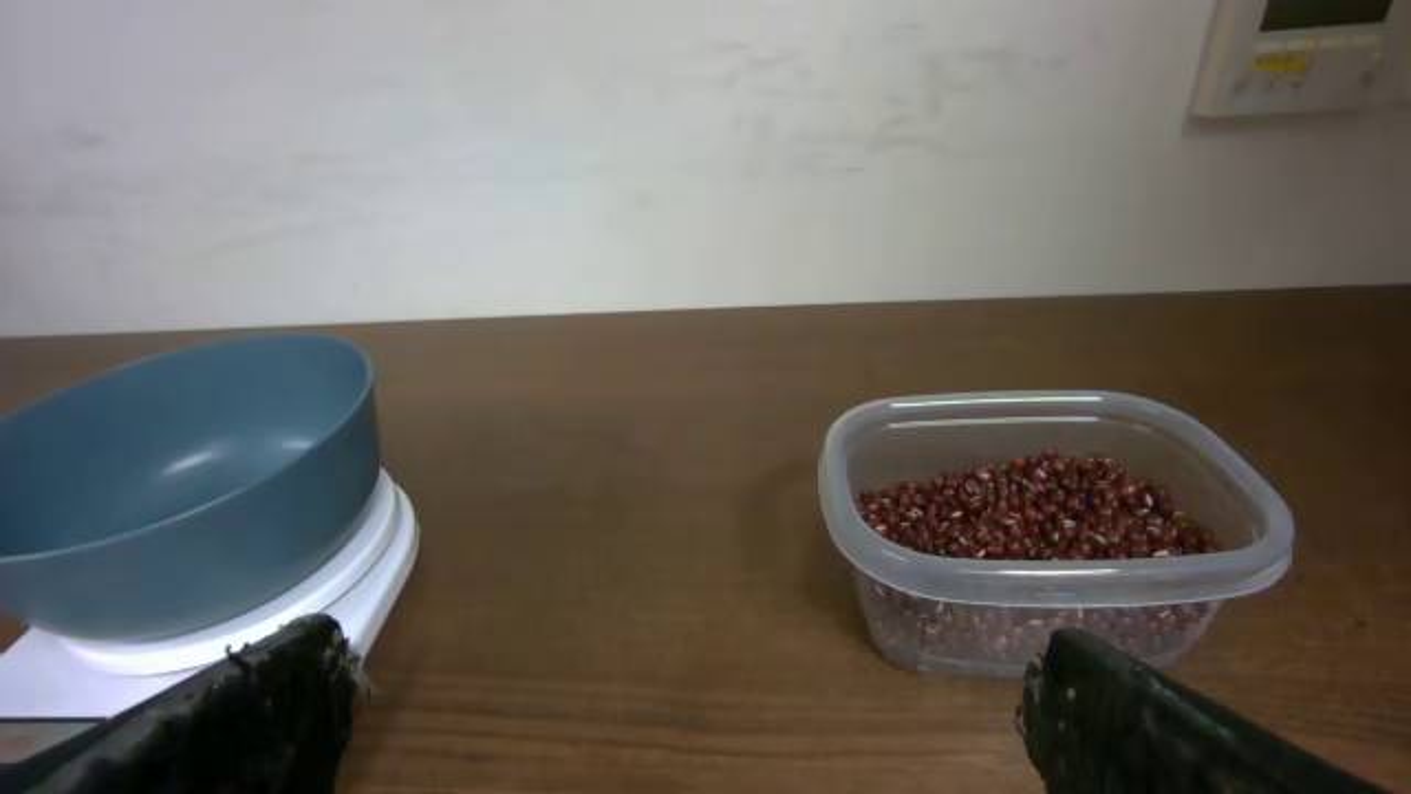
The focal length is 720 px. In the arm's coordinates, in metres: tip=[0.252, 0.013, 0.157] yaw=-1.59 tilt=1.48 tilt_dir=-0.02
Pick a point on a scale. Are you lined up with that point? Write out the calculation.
Scale: at (71, 680)
Where the gripper would land if it went straight down: below the image
Offset right in the image ≈ -0.262 m
Offset up in the image ≈ 0.124 m
Image right, in the arm's axes = (cos(yaw), sin(yaw)) = (cos(-1.59), sin(-1.59)) = (-0.019, -1.000)
Image up, in the arm's axes = (-sin(yaw), cos(yaw)) = (1.000, -0.019)
Move = offset right * image right + offset up * image up = -0.262 * (-0.019, -1.000) + 0.124 * (1.000, -0.019) = (0.129, 0.260) m
Target = tip + move = (0.252, 0.013) + (0.129, 0.260) = (0.381, 0.273) m
Distance to move = sqrt(0.129^2 + 0.260^2) = 0.290 m
Lined up (within 0.02 m)? 0.290 >= 0.02, so no
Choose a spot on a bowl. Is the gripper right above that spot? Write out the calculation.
Bowl: at (188, 470)
Where the gripper would land if it went straight down: below the image
Offset right in the image ≈ -0.273 m
Offset up in the image ≈ 0.232 m
Image right, in the arm's axes = (cos(yaw), sin(yaw)) = (cos(-1.59), sin(-1.59)) = (-0.019, -1.000)
Image up, in the arm's axes = (-sin(yaw), cos(yaw)) = (1.000, -0.019)
Move = offset right * image right + offset up * image up = -0.273 * (-0.019, -1.000) + 0.232 * (1.000, -0.019) = (0.237, 0.269) m
Target = tip + move = (0.252, 0.013) + (0.237, 0.269) = (0.489, 0.282) m
Distance to move = sqrt(0.237^2 + 0.269^2) = 0.359 m
Lined up (within 0.02 m)? 0.359 >= 0.02, so no
